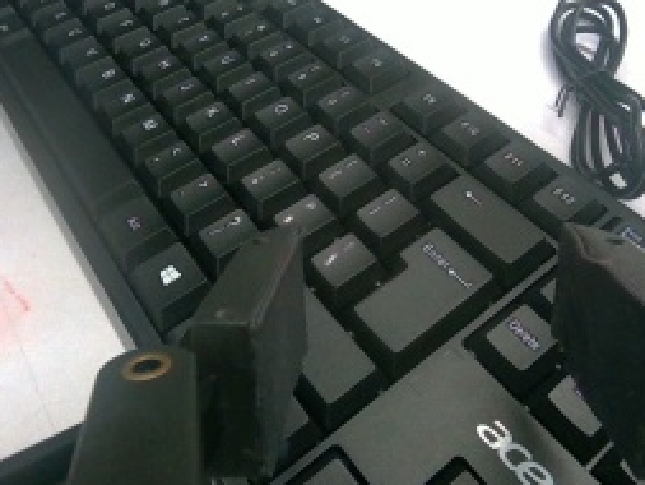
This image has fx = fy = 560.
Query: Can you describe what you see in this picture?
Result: A black Acer keyboard lies on a white surface between my dark gripper fingers, with a bundled black cable in the upper right.
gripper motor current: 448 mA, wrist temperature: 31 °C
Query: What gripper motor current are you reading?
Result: 448 mA
Query: Is point (x=551, y=386) farther from the camera than point (x=485, y=185), or is it the other way around? Tell me briefly.
Result: The more distant is point (x=485, y=185).
Query: Which is at less depth: point (x=630, y=422) or the Enter key at (x=429, y=276)? Tell me briefly.
Result: The closer one is point (x=630, y=422).
Query: I want to know how far point (x=65, y=6) is from the Enter key at (x=429, y=276). Report lengths in cm. Tell me briefly.
Result: ~21.0 cm
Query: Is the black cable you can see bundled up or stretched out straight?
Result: The cable is bundled up.
